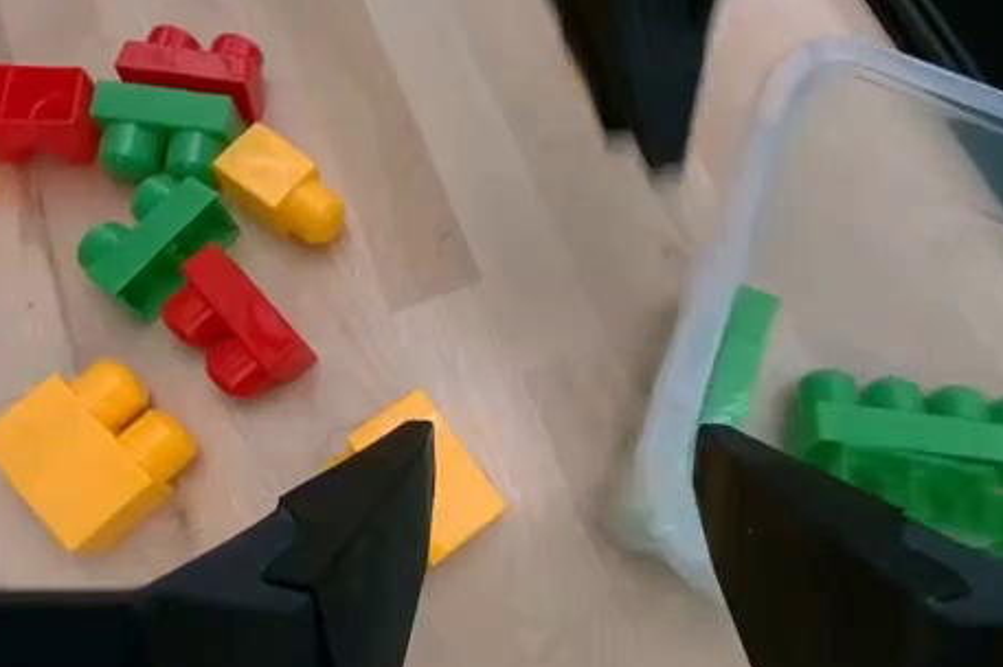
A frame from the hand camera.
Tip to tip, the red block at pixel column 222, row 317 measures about 0.063m.
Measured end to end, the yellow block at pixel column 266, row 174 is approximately 0.063m.
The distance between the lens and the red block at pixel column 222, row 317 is 0.303m.
